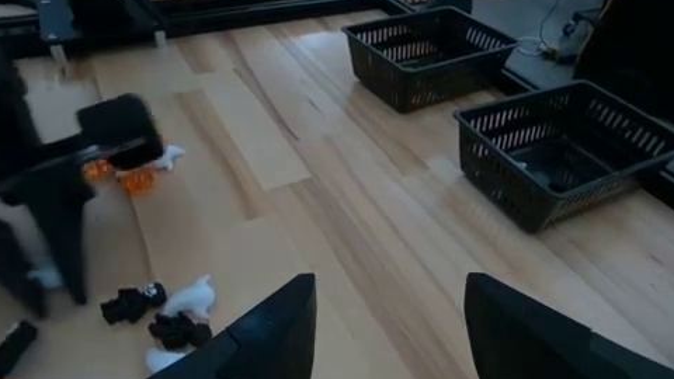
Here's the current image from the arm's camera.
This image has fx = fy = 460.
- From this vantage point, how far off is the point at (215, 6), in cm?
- 60.4 cm.
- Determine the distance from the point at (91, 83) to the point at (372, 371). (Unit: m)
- 0.402 m.
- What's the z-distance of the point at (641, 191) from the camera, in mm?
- 380 mm.
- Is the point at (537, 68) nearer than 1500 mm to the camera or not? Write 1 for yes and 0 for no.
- 0
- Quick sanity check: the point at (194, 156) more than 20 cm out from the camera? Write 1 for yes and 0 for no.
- 1
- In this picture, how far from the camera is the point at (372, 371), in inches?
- 9.8 in.
